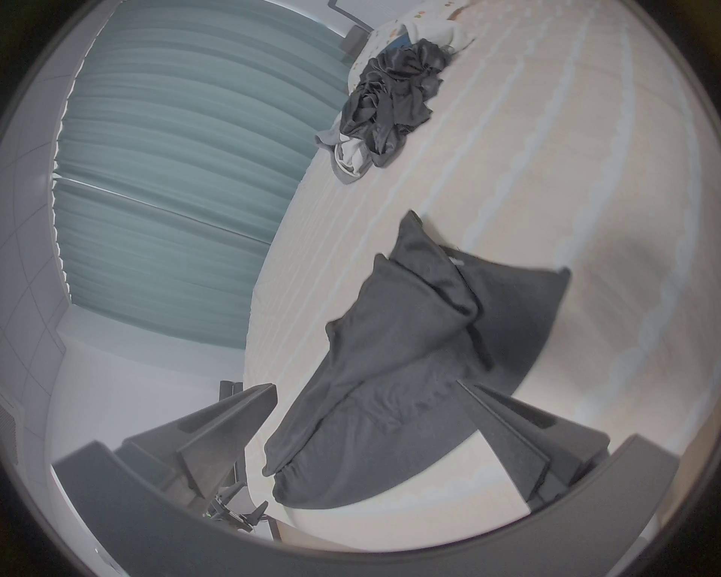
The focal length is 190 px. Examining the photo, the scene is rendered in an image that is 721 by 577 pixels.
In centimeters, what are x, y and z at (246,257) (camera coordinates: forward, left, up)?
(160.8, 104.1, 28.6)

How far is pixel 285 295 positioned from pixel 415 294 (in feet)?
1.664

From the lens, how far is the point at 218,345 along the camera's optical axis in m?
2.145

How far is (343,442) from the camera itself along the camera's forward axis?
0.201 m

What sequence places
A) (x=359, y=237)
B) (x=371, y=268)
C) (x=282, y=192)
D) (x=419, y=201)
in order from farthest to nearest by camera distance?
1. (x=282, y=192)
2. (x=359, y=237)
3. (x=371, y=268)
4. (x=419, y=201)

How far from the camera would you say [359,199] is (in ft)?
1.156

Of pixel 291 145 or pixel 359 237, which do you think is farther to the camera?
pixel 291 145

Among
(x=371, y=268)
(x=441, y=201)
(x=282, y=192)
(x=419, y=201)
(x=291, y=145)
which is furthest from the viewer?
(x=282, y=192)

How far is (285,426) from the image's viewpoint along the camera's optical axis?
1.114ft

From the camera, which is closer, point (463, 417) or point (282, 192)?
point (463, 417)

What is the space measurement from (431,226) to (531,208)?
0.101m

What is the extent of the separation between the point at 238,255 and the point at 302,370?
162.1 centimetres

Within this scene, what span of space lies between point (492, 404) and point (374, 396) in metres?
0.144

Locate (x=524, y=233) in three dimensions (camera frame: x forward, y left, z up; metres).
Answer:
(0.120, -0.126, 0.043)

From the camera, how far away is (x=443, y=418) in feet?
0.406

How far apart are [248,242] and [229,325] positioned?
3.676 feet

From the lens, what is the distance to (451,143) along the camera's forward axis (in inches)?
7.72

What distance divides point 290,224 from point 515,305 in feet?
3.197

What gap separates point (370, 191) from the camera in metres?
0.327

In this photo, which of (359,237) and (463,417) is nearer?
(463,417)

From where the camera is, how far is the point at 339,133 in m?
0.322

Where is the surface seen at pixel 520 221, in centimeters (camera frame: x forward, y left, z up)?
(12.4, -12.7, 5.4)

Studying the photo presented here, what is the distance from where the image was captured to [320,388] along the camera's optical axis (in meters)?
0.262
